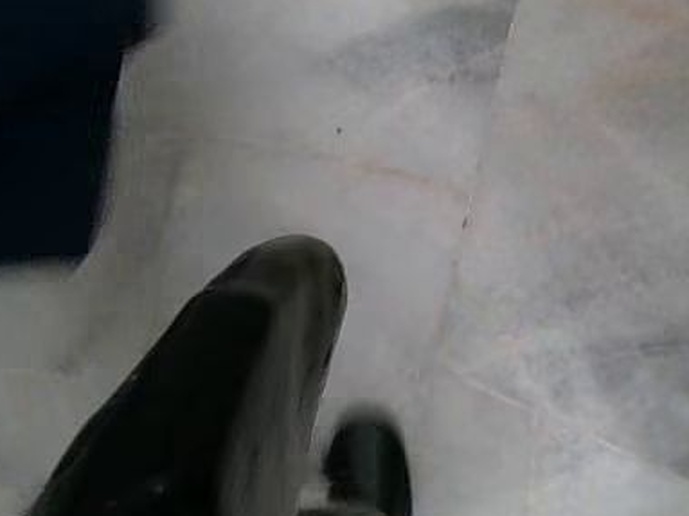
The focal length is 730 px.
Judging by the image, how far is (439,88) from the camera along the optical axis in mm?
653

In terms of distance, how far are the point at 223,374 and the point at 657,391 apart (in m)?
0.656

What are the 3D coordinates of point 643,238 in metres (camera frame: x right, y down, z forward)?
(0.277, -0.018, 0.644)

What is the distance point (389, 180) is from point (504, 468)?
0.276 meters

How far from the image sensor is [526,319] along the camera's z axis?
2.126 ft

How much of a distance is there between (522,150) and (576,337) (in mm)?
178

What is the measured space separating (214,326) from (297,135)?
60.2cm

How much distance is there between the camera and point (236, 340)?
7.1 centimetres

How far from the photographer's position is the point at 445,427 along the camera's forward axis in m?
0.652

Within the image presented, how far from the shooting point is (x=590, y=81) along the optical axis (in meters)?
0.646

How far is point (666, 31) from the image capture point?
64.3cm

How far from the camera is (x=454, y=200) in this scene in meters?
0.652

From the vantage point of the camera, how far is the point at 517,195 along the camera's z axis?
2.130ft

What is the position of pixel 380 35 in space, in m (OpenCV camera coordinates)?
(0.034, -0.205, 0.657)

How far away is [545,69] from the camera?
64.8cm

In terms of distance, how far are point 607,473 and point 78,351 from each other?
0.477 m

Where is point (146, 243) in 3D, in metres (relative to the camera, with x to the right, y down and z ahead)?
(-0.173, -0.014, 0.673)

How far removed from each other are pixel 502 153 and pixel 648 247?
161 mm
